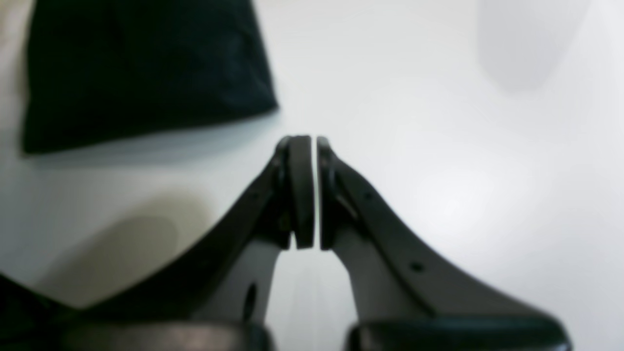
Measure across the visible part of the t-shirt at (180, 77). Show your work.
Physical span: about 16.9 cm
Edges: (28, 77), (270, 77)
Span in pixels = 270 - 28 = 242 px
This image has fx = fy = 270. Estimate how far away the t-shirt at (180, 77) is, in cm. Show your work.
Depth = focal length * physical span / span in pixels = 270 * 16.9 / 242 = 18.9 cm
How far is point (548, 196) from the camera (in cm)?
20.5
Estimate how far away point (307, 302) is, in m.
0.167
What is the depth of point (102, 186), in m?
0.171
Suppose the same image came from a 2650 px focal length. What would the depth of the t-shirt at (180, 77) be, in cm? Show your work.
Depth = focal length * physical span / span in pixels = 2650 * 16.9 / 242 = 185.1 cm
